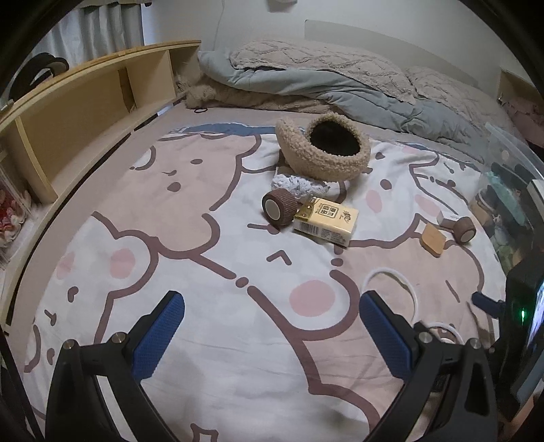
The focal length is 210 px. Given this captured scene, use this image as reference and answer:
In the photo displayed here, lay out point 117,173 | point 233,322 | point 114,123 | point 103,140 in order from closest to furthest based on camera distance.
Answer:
point 233,322 → point 117,173 → point 103,140 → point 114,123

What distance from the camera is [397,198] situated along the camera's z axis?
29.6 centimetres

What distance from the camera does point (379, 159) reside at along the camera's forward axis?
34.6cm

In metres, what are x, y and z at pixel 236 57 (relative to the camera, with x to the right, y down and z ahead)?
(-0.119, -0.619, 0.535)

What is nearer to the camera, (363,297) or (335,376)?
(363,297)

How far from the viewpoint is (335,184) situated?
323 mm

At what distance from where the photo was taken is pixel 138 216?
0.267m

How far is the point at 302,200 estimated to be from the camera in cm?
28.9

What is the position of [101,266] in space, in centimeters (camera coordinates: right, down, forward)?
(-22.0, 4.3, 20.5)

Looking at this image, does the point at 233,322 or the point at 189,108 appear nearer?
the point at 233,322

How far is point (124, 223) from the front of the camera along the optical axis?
0.832 ft

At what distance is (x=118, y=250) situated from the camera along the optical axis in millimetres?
224

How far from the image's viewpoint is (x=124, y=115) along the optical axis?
678mm

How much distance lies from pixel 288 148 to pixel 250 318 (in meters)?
0.225

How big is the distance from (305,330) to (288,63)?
748 millimetres

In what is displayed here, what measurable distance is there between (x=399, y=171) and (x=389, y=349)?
372 mm

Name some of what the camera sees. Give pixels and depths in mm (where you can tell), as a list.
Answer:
- yellow box (326, 221): 242 mm
- brown tape roll (279, 206): 257 mm
- clear plastic bin (510, 204)
- fuzzy tan headband (323, 151)
- wooden shelf headboard (85, 112)
- white ring (391, 289)

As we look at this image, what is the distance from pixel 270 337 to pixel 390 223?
225 mm
